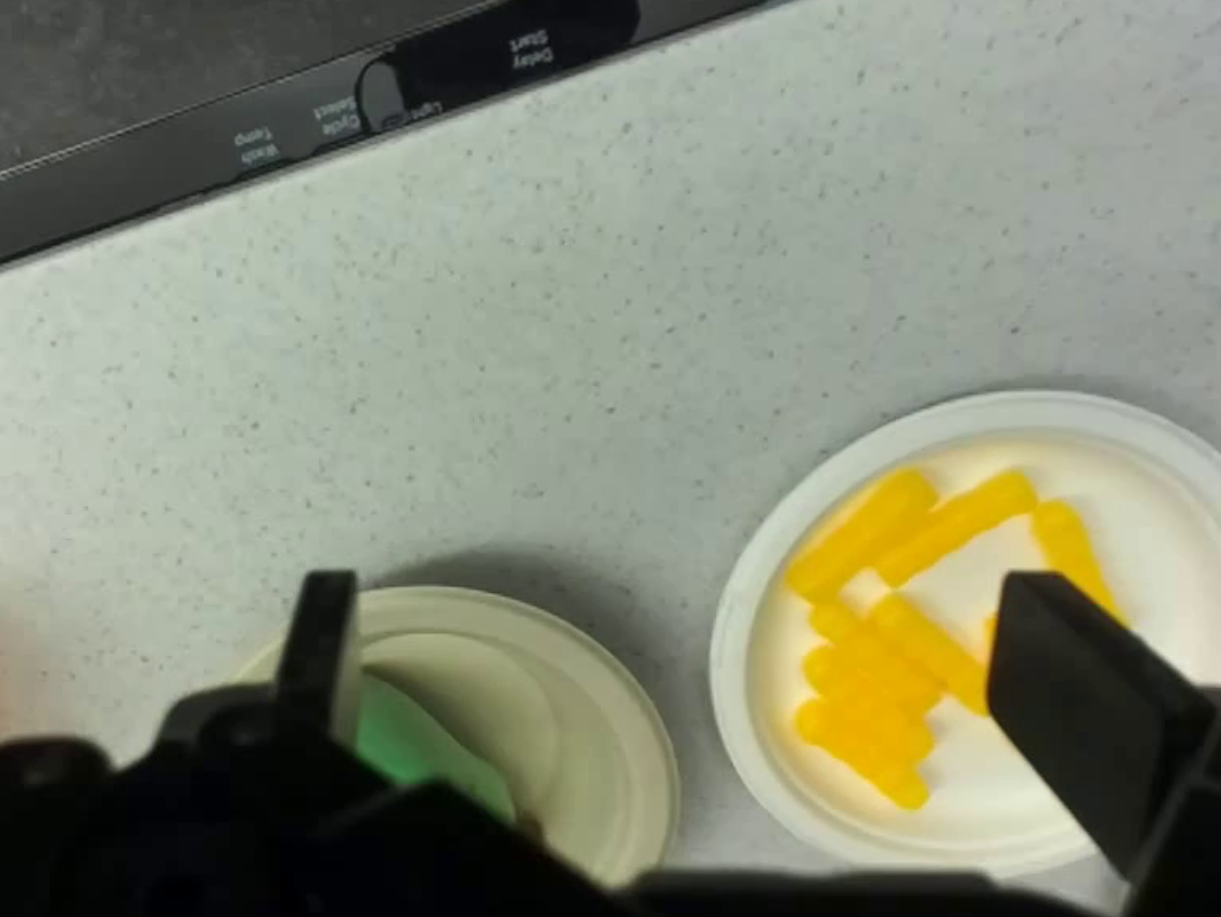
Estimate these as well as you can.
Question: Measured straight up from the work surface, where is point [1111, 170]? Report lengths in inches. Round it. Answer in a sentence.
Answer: Measured up from the work surface, point [1111, 170] is at 0 inches.

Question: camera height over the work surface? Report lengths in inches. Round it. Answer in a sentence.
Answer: The lens's height over the work surface is 14 inches.

